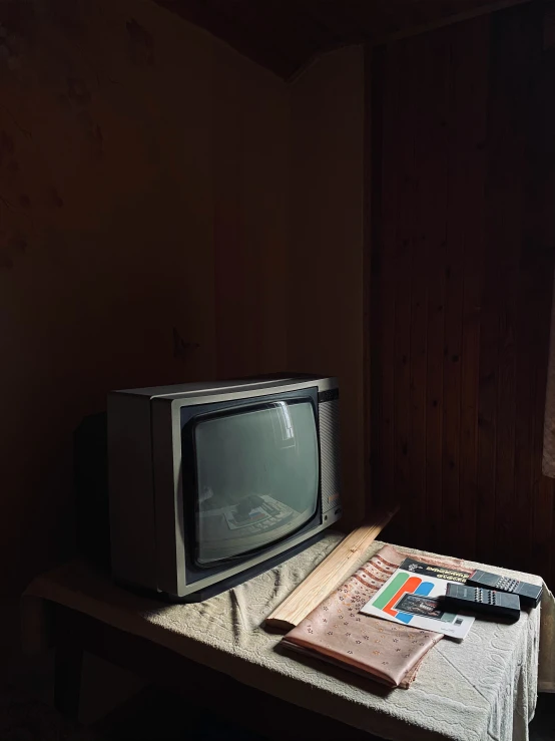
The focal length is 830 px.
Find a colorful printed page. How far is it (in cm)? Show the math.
Location: (417, 605)
Edge pixels: (378, 591), (471, 625)
Apparent size = sqrt((471 - 378)^2 + (625 - 591)^2) = 99 px
Real size ≈ 21.3 cm
Distance = focal length * real size / apparent size = 830 * 21.3 / 99 = 178.6 cm
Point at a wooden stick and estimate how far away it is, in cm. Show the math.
Location: (328, 574)
Edge pixels: (274, 627), (397, 505)
Apparent size = sqrt((397 - 274)^2 + (627 - 505)^2) = 173 px
Real size ≈ 39.4 cm
Distance = focal length * real size / apparent size = 830 * 39.4 / 173 = 189.0 cm
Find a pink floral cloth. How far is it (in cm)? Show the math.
Location: (365, 630)
Edge pixels: (305, 618), (439, 640)
Apparent size = sqrt((439 - 305)^2 + (640 - 618)^2) = 136 px
Real size ≈ 27.2 cm
Distance = focal length * real size / apparent size = 830 * 27.2 / 136 = 166.0 cm
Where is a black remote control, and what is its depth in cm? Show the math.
Location: (482, 601)
Edge pixels: (446, 593), (519, 609)
Apparent size = sqrt((519 - 446)^2 + (609 - 593)^2) = 75 px
Real size ≈ 15.9 cm
Distance = focal length * real size / apparent size = 830 * 15.9 / 75 = 176.0 cm
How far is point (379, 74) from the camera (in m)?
2.616
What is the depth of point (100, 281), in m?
2.182
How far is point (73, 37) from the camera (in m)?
2.073
